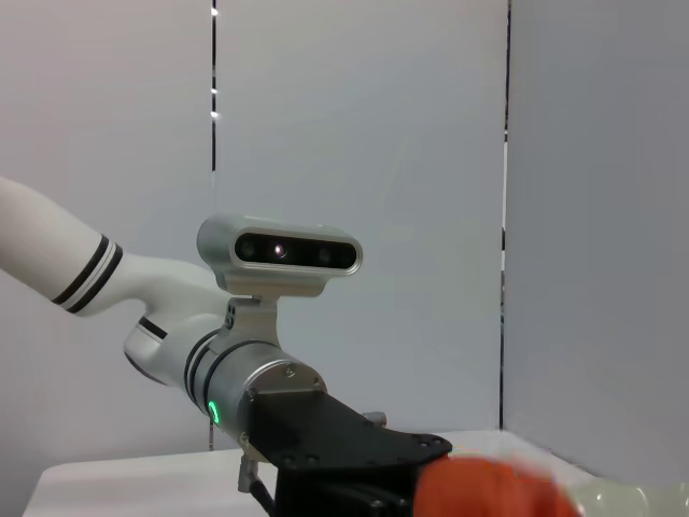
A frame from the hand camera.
For the spot at (624, 61) and the spot at (486, 285), which is farther from the camera?
[A] the spot at (486, 285) [B] the spot at (624, 61)
A

Quick check: how far is the spot at (486, 285) from the spot at (624, 61)?
[A] 1068 millimetres [B] 608 millimetres [C] 346 millimetres [D] 197 millimetres
C

Give the depth of the spot at (266, 30) relative to the camera.
[A] 7622 millimetres [B] 1740 millimetres [C] 3642 millimetres [D] 832 millimetres
D

Any idea how far the spot at (394, 407) is from the spot at (166, 420)?
[A] 645 millimetres [B] 302 millimetres
B

What's the z-distance of the spot at (166, 420) from the camera?
[A] 474 millimetres [B] 828 millimetres
B

Distance between the spot at (531, 330) and the spot at (131, 219) please
[A] 328 millimetres [B] 1403 millimetres [C] 532 millimetres [D] 864 millimetres
C

